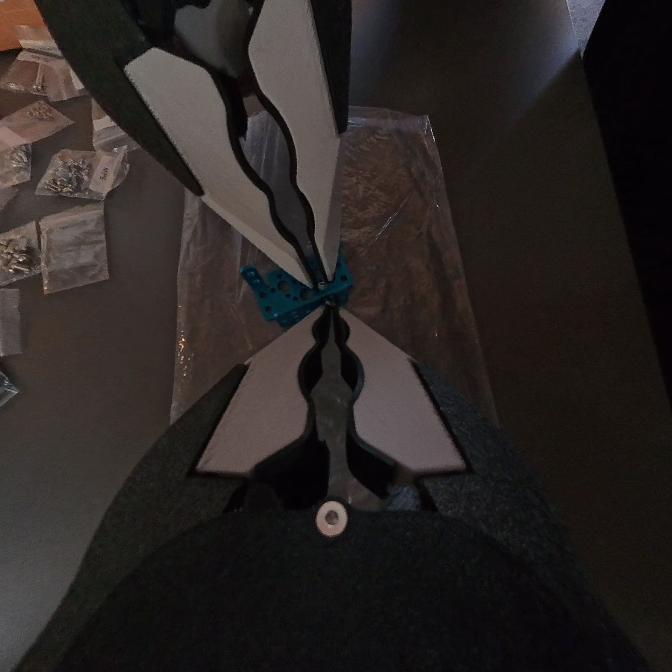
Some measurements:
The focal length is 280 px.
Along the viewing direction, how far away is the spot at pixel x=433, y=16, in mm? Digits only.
228

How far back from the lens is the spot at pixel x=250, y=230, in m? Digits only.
0.124

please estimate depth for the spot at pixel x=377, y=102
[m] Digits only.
0.208

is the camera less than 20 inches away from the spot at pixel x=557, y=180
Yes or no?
Yes.

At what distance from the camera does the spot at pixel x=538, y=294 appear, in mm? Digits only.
169

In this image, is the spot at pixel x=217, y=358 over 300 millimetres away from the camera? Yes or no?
No.

